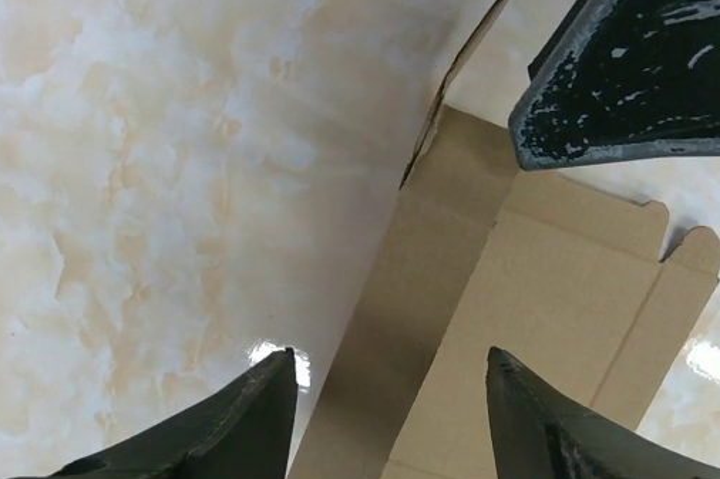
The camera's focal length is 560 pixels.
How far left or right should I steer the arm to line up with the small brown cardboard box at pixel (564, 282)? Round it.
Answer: Right 7cm.
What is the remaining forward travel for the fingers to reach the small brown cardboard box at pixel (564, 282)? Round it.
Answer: Approx. 7cm.
